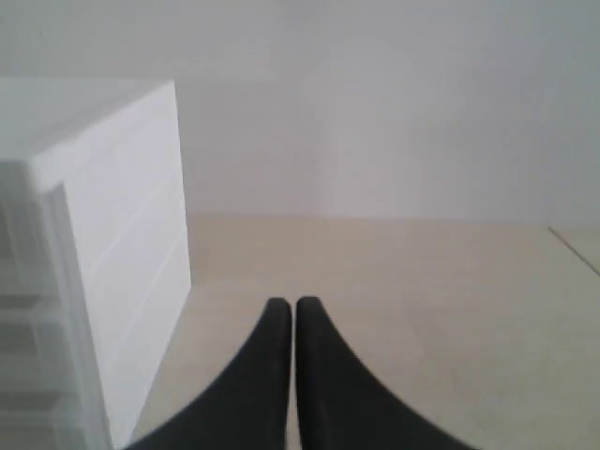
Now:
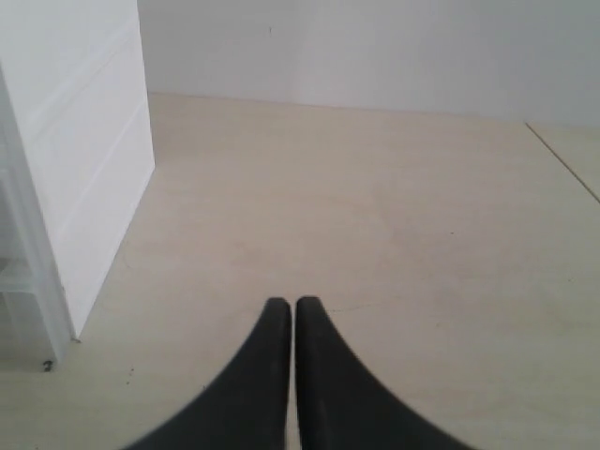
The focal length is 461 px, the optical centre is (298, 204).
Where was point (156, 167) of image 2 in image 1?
[192, 287]
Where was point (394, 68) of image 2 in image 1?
[412, 182]
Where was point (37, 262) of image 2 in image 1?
[88, 397]
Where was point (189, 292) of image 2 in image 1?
hidden
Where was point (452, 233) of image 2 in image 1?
[484, 347]
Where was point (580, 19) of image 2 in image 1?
[586, 130]
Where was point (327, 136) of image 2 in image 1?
[353, 248]
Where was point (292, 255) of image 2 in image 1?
hidden
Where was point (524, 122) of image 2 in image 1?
[546, 225]
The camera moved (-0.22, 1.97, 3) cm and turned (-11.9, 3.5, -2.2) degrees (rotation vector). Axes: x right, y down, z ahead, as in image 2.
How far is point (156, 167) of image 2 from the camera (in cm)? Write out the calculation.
In image 1: (192, 287)
Lens distortion: small
Corrected for the turn = (192, 287) rotated by (11.9, -3.5, 2.2) degrees = (162, 186)
Disparity in y = 186 − 167 = 19 px
Pixels from centre = 186 − 204 = -18 px
Depth = (focal length × move down − pixels from centre × move ahead) / disparity = (461 × 1.97 − (-18) × 3) / 19 = (908.17 − (-54)) / 19 = 962.17 / 19 = 50.6 cm
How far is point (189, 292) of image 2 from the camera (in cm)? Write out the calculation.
In image 1: hidden, so can't triangulate
Depth ≈ 35.8 cm
